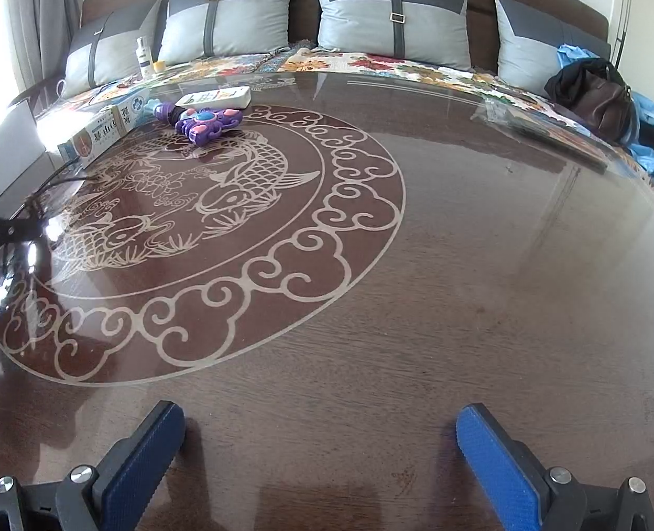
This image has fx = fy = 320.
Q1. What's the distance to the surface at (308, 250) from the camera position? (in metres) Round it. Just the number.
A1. 0.17

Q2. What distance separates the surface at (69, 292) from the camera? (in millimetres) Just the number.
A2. 146

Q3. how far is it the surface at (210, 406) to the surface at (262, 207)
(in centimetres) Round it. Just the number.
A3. 12

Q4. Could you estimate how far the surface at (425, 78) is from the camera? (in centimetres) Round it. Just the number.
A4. 76

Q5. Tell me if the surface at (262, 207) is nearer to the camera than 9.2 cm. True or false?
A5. false

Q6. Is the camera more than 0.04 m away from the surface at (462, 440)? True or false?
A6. true

